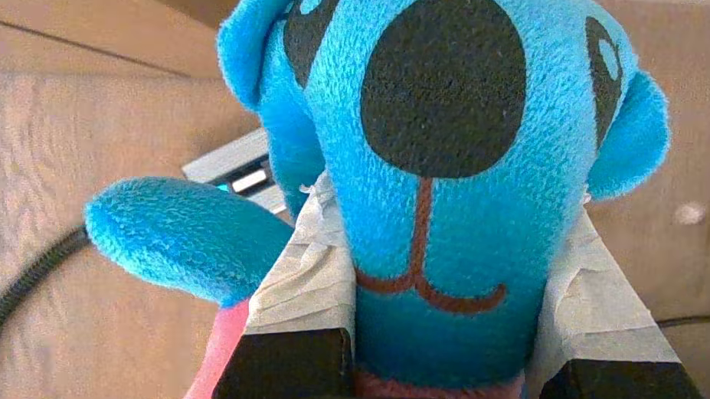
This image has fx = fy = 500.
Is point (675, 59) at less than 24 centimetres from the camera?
No.
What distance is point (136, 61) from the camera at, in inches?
21 inches.
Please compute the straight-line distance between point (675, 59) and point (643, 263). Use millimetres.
248 millimetres.
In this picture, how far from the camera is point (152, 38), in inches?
15 inches.
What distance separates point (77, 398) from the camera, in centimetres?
73 centimetres.
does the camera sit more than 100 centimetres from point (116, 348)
No.
